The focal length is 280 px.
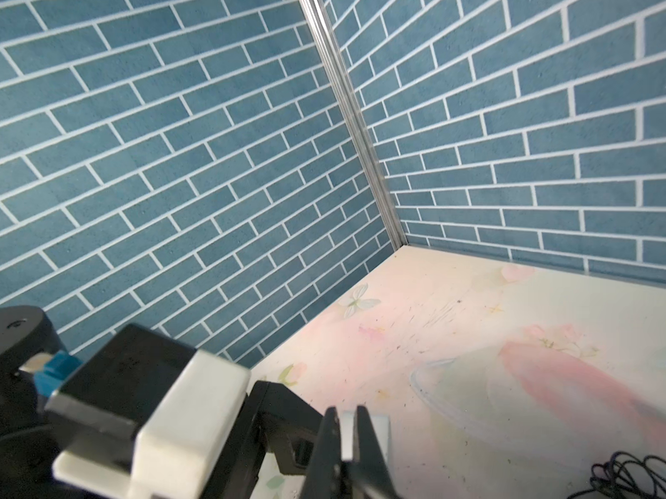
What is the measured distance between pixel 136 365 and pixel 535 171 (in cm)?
54.0

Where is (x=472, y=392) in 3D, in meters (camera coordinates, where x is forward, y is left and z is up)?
(0.347, -0.179, -0.172)

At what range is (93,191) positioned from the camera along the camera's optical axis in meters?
0.505

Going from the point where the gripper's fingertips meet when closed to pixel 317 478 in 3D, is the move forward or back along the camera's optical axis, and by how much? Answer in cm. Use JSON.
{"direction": "back", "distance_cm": 2.9}

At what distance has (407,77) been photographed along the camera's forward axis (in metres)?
0.547

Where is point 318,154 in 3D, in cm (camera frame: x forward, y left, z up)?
(69.3, 3.2, 21.4)

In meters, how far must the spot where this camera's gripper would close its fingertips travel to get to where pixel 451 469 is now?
0.285

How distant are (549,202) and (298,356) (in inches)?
20.44

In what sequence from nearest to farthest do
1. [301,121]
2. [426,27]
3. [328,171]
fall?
[426,27]
[301,121]
[328,171]

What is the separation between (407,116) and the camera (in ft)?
1.947

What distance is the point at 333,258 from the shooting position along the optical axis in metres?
0.746

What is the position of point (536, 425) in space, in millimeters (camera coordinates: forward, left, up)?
(285, -218, -176)

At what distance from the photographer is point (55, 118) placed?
1.558 ft

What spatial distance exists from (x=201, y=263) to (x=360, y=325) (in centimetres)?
35.3

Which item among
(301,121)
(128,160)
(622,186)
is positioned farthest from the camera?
(301,121)

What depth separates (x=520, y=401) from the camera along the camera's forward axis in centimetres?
31.2

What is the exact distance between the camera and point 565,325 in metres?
0.365

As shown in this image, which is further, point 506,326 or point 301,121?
point 301,121

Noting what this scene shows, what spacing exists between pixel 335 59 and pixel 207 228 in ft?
1.505

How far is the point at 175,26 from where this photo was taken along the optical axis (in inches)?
21.13

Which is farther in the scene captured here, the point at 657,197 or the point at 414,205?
the point at 414,205

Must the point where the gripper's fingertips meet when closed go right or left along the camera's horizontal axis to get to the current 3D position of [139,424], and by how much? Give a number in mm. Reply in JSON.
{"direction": "left", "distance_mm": 55}

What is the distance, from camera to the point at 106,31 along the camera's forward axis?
0.494 metres

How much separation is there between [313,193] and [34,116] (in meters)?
0.481

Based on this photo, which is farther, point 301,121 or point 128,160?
point 301,121

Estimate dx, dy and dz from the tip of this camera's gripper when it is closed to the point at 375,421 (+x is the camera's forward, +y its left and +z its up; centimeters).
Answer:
(4.3, -1.8, -2.5)

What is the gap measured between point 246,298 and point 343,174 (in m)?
0.374
